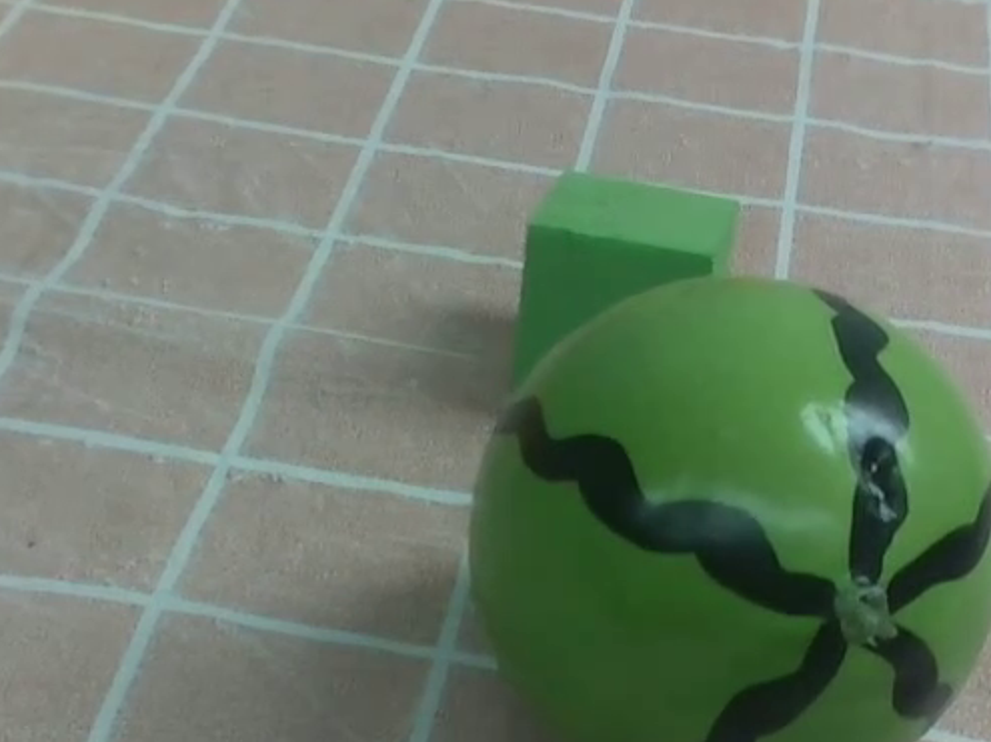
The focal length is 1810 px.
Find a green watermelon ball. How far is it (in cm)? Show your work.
Location: (733, 499)
Endpoints: (512, 402), (957, 685)
Span in the image = sqrt((957 - 512)^2 + (685 - 402)^2) = 527 px
Real span ≈ 7.3 cm
Distance = focal length * real span / span in the image = 1810 * 7.3 / 527 = 25.1 cm
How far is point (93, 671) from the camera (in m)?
0.295
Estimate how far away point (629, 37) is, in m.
0.472
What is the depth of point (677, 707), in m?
0.242
